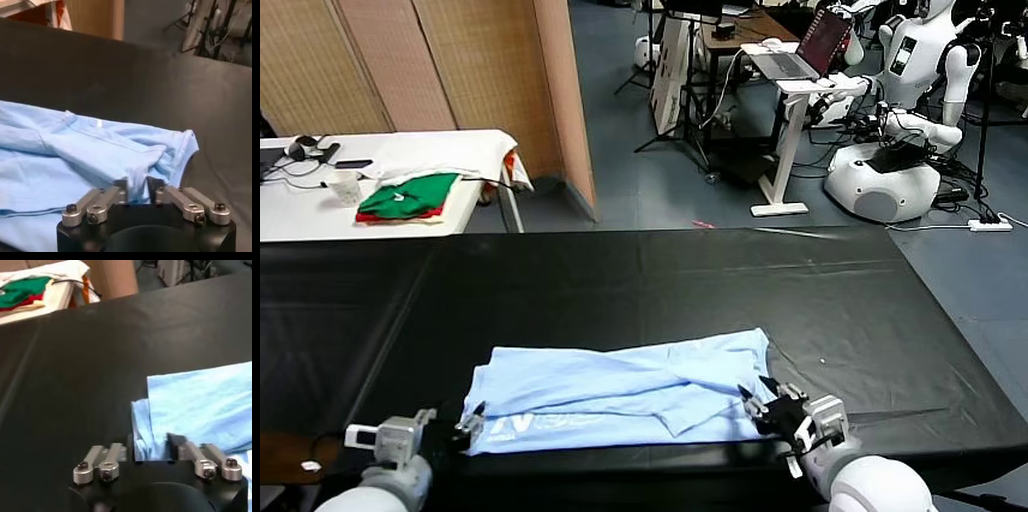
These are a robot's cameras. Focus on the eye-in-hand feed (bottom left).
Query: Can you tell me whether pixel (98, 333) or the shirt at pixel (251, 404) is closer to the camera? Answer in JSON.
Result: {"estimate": "shirt at pixel (251, 404)"}
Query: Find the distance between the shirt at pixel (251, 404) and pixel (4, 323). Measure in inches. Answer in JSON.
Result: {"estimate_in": 24.8}
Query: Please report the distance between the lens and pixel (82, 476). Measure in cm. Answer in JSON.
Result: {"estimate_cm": 15.6}
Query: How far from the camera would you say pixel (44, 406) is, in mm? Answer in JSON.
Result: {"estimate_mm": 351}
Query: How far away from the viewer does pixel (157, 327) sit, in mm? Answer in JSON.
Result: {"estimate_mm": 444}
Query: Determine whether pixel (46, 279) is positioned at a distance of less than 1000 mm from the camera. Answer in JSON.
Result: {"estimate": true}
